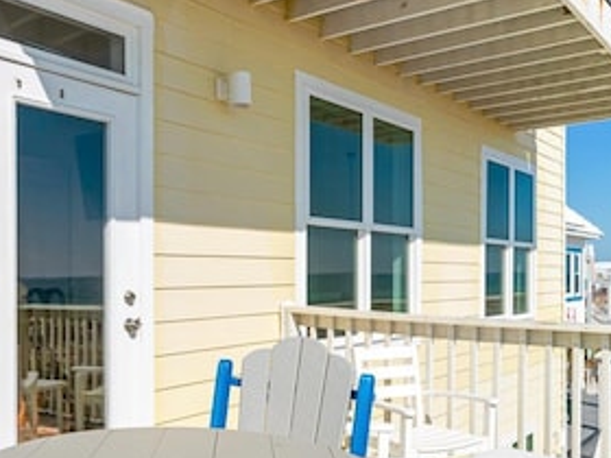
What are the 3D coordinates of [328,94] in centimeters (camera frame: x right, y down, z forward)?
(12, -87, 496)

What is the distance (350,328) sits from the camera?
4090 mm

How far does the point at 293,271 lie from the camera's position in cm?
454

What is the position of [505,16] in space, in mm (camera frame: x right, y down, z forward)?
(1104, -1190, 4487)

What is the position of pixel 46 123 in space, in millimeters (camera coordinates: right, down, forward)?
(-1108, -450, 3017)

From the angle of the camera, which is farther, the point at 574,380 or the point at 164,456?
the point at 574,380

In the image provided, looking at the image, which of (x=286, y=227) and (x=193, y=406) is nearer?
(x=193, y=406)

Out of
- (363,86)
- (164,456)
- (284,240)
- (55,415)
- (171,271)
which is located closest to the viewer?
(164,456)

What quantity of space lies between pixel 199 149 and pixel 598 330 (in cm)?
212

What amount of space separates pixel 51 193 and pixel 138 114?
0.65 m

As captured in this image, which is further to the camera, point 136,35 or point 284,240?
point 284,240

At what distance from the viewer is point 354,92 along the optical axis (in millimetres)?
5276

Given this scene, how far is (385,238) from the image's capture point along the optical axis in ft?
18.3

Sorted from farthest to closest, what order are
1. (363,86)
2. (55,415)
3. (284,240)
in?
(363,86) > (284,240) > (55,415)

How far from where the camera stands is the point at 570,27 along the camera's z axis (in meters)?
4.77

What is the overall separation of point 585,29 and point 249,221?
233 cm

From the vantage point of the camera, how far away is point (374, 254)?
5406 mm

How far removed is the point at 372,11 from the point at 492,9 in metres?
0.68

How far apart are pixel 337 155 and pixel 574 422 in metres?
2.26

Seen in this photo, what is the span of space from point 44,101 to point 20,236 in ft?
1.91

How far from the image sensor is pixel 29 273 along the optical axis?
288 cm

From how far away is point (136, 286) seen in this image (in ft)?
11.0

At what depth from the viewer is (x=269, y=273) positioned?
4.33 meters
